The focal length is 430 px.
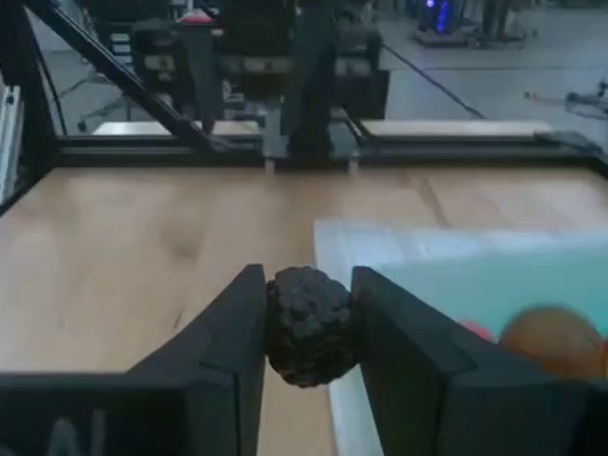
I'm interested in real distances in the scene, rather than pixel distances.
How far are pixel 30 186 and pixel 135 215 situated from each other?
0.564ft

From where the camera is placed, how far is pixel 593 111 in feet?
11.197

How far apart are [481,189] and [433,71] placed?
13.400 feet

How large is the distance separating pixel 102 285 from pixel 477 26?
221.43 inches

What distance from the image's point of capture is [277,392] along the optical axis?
10.79 inches

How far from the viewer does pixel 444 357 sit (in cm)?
6.6

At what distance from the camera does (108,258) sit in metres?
0.385

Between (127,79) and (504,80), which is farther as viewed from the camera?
(504,80)

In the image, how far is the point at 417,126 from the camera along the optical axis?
0.684 meters

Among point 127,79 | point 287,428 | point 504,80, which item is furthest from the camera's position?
point 504,80

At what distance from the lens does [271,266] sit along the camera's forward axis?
385mm

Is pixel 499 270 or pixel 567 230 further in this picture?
pixel 567 230

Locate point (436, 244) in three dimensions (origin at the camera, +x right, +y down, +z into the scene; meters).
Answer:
(0.124, 0.015, 0.421)

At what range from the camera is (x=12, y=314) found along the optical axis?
31.7cm

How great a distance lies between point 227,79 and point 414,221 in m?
0.249

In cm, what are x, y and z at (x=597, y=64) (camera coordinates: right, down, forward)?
(278.6, -155.5, 432.1)

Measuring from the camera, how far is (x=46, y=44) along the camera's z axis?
0.519 meters
